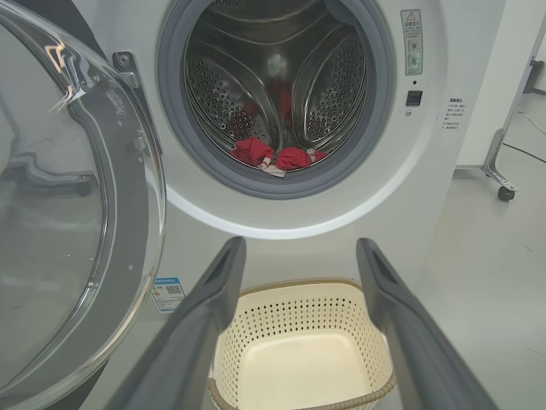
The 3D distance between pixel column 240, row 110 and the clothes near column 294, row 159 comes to 29.7cm.
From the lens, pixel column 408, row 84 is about 33.7cm away.
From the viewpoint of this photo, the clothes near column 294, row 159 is 46.8cm away.
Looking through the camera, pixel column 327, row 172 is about 41.6cm away.
